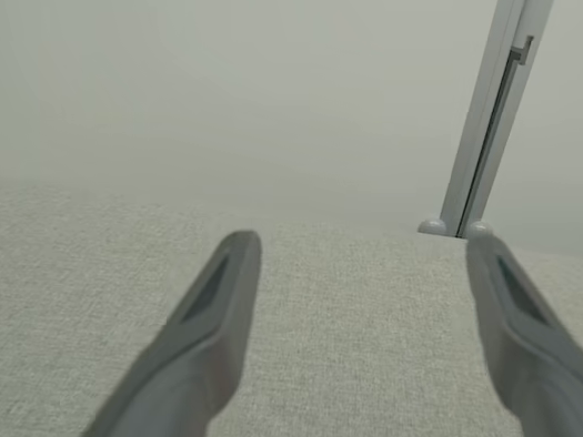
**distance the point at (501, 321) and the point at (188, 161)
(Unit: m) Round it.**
The actual distance between the point at (501, 321) and the point at (188, 161) is close to 0.76 m.

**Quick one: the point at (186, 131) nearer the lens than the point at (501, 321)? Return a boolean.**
False

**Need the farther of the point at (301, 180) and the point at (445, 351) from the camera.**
Seen from the camera, of the point at (301, 180) and the point at (445, 351) the further one is the point at (301, 180).

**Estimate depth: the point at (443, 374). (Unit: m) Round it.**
From the lens, the point at (443, 374) is about 0.30 m away.

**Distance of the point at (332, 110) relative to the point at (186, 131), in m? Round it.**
Going straight from the point at (186, 131) to the point at (332, 110) covers 0.21 m.

